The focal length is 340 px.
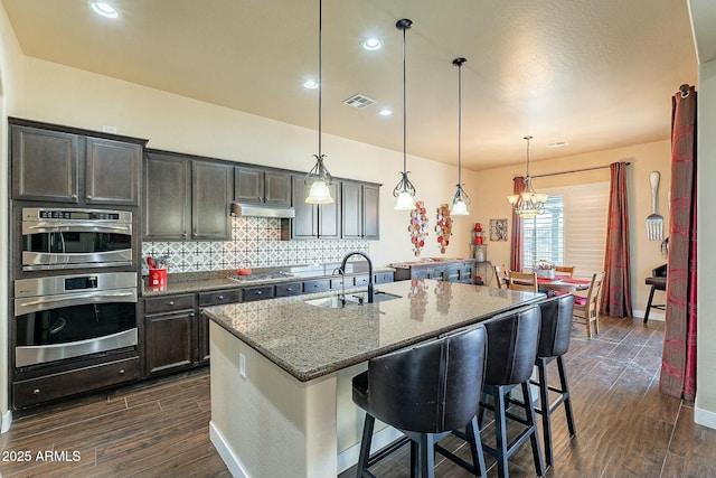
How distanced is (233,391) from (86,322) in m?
1.71

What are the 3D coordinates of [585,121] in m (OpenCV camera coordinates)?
(3.07, -1.59, 4.54)

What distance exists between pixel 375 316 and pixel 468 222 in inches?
249

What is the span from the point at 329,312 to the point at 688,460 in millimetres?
2427

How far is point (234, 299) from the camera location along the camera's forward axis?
11.6ft

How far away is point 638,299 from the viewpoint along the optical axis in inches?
228

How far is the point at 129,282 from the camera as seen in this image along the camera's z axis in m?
2.94

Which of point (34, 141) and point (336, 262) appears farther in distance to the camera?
point (336, 262)

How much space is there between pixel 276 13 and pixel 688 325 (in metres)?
4.09

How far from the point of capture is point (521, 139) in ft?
17.7

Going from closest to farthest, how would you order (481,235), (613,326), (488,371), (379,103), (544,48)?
(488,371)
(544,48)
(379,103)
(613,326)
(481,235)

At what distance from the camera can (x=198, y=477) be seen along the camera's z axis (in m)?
1.96

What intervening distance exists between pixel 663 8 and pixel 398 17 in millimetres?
1785

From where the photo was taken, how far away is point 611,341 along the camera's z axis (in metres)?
4.41

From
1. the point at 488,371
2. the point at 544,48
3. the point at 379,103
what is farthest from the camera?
the point at 379,103

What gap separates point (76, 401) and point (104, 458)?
3.29 feet

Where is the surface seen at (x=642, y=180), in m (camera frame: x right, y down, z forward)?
(4.80, -0.98, 5.67)

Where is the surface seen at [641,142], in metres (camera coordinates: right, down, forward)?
(4.72, -1.60, 5.59)

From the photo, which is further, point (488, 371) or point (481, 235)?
point (481, 235)

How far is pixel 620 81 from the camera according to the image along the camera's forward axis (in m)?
3.37

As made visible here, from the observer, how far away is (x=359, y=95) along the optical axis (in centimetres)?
371

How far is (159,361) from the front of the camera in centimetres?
313
